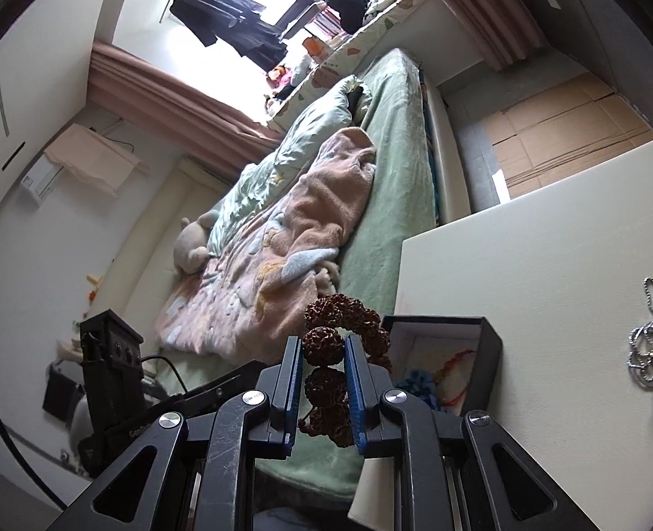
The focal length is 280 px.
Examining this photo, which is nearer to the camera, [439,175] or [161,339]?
[439,175]

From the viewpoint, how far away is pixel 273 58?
1705mm

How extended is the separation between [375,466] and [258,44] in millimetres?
2360

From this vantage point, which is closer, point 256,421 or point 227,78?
point 256,421

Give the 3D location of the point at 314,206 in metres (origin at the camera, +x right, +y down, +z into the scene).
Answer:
(-0.024, -0.118, 0.543)

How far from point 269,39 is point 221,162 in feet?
3.752

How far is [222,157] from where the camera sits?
6.911ft

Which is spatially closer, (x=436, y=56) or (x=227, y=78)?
(x=436, y=56)

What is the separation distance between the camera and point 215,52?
5.951 ft

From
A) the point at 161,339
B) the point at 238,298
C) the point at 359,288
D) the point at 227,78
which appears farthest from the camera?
the point at 227,78

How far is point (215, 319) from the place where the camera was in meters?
0.665

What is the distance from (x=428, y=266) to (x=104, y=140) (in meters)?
2.654

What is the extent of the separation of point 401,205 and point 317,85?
1514 millimetres

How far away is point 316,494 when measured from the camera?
246 mm

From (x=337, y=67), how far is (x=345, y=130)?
44.61 inches

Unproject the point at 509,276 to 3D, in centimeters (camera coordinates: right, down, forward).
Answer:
(18.1, 1.0, 22.9)

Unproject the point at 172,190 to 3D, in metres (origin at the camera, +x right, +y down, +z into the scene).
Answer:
(-1.372, -0.679, 2.145)

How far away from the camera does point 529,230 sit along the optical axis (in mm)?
230

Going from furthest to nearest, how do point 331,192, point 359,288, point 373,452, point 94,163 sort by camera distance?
point 94,163 > point 331,192 > point 359,288 > point 373,452

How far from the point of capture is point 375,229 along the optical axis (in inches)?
17.92

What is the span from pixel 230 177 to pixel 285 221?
6.678 ft

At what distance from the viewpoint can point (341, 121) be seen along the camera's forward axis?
75.6cm

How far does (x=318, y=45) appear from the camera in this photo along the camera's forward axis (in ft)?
4.448
